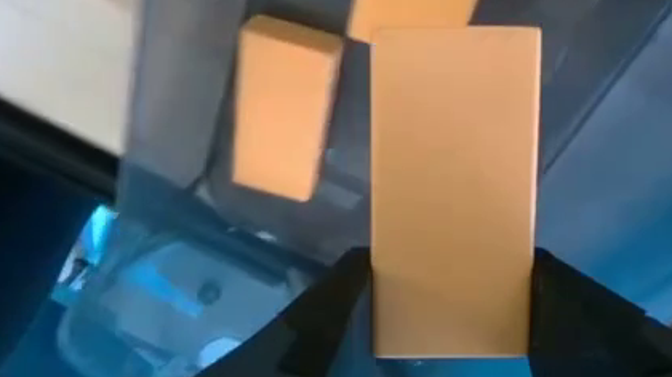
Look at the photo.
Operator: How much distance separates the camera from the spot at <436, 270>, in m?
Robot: Its depth is about 0.092 m.
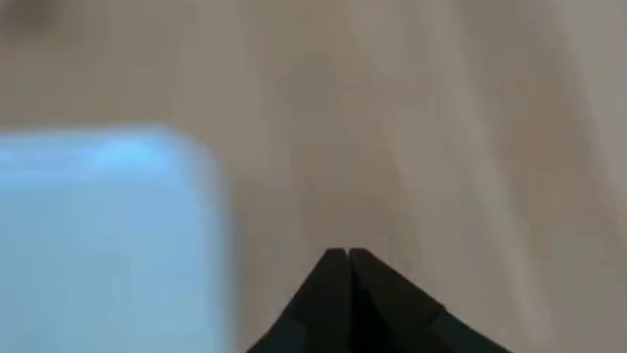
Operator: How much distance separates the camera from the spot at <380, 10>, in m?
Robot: Its depth is about 0.229 m.
